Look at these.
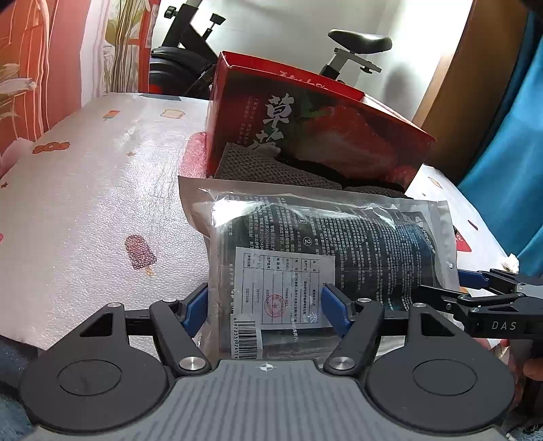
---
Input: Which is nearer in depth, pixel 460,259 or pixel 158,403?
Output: Pixel 158,403
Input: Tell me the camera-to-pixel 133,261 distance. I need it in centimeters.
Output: 17.0 centimetres
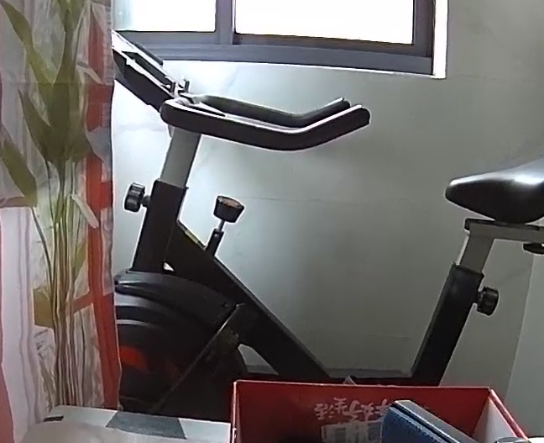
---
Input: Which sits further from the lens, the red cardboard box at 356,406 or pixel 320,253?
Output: Pixel 320,253
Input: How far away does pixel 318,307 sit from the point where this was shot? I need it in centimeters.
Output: 139.9 centimetres
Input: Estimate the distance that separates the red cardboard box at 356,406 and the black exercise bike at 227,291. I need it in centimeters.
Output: 51.0 centimetres
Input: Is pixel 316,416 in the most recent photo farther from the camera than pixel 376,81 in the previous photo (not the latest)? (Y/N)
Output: N
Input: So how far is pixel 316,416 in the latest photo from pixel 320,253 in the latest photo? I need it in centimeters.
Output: 73.6 centimetres
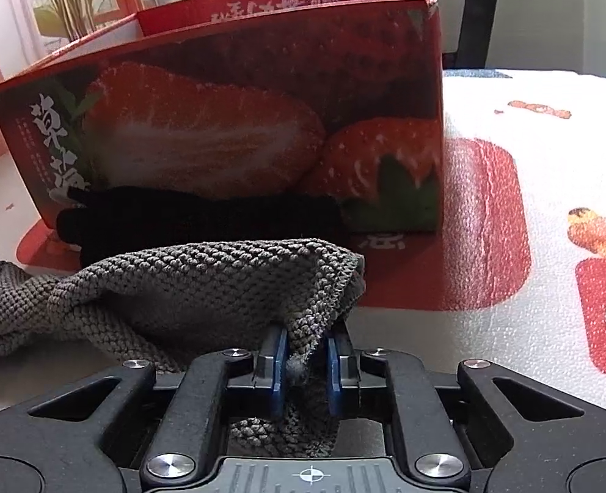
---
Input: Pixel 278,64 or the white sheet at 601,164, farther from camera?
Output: The white sheet at 601,164
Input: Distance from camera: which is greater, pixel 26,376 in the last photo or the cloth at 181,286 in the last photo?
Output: Pixel 26,376 in the last photo
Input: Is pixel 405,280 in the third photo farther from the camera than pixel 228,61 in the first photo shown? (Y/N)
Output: N
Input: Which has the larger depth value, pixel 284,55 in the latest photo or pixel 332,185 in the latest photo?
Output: Pixel 332,185 in the latest photo
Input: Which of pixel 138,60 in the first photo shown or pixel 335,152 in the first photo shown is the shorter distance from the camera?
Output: Pixel 335,152 in the first photo shown
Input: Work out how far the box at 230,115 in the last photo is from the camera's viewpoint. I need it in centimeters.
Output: 24.0 centimetres
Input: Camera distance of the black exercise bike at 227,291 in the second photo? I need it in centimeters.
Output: 112.8 centimetres
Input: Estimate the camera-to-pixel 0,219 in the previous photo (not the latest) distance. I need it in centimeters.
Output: 60.7 centimetres
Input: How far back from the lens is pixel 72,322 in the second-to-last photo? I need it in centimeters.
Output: 83.4 centimetres
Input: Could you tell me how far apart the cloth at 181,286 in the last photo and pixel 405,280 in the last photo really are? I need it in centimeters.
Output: 13.5 centimetres
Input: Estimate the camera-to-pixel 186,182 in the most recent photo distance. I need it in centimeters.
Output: 27.6 centimetres
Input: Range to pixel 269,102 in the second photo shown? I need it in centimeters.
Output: 133.0 centimetres
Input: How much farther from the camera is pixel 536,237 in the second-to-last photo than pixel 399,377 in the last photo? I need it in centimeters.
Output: 97.0 centimetres
